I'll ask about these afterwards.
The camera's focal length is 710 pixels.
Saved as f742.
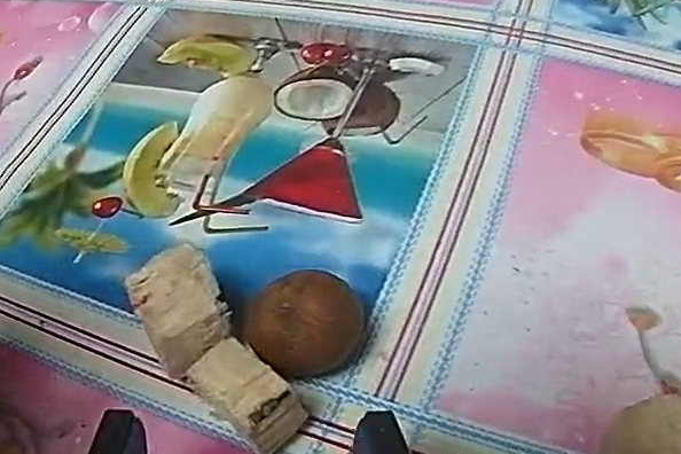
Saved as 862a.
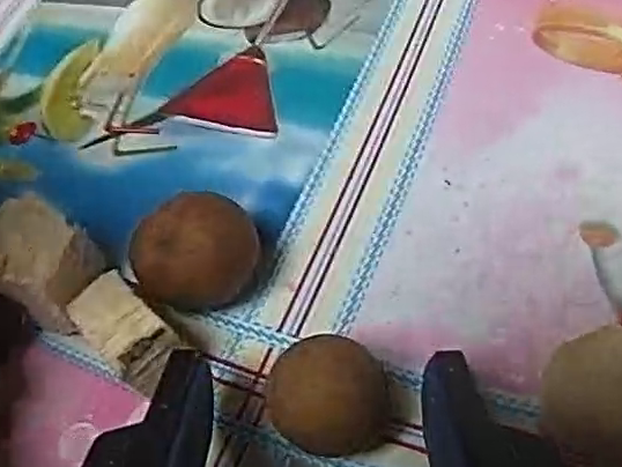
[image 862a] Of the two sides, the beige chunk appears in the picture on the right.
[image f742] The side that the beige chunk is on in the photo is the left.
